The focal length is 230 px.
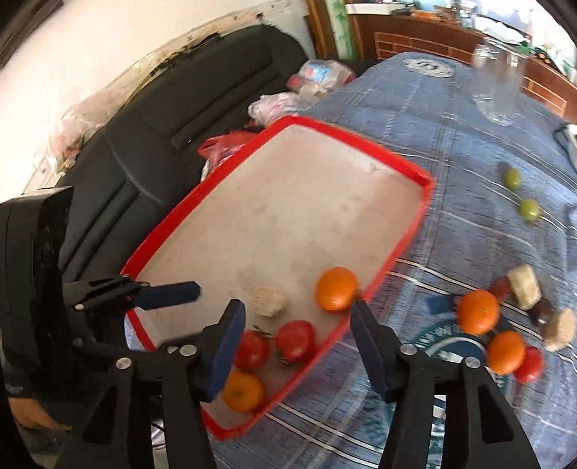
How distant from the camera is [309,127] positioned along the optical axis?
26.9 cm

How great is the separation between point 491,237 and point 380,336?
18.9cm

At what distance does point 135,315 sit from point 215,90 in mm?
888

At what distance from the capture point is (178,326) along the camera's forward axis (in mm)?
193

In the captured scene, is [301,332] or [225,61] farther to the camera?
[225,61]

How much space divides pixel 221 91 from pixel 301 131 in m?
0.74

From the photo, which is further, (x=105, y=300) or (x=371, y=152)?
(x=371, y=152)

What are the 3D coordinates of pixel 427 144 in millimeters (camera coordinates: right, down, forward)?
(175, -118, 243)

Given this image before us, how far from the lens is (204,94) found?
29.66 inches

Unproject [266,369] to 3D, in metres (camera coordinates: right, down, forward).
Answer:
(-0.018, 0.104, 0.157)

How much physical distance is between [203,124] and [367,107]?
0.69 metres

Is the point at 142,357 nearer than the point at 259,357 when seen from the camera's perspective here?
Yes

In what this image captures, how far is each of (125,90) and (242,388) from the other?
1070 mm

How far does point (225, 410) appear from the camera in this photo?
0.14 meters

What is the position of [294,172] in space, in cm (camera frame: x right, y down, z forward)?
(0.7, -7.0, 25.6)

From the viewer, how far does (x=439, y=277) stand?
16.7 cm

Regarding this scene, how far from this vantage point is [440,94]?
0.30 m

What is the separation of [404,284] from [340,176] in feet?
0.43

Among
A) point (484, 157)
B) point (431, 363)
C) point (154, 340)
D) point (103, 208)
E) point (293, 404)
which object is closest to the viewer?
point (431, 363)

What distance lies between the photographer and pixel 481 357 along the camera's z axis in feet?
0.39

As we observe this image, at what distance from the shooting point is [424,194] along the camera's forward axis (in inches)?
7.62

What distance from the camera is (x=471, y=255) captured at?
0.17 m

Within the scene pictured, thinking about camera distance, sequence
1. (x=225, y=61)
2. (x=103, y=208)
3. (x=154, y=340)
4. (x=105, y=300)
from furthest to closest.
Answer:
(x=225, y=61), (x=103, y=208), (x=154, y=340), (x=105, y=300)
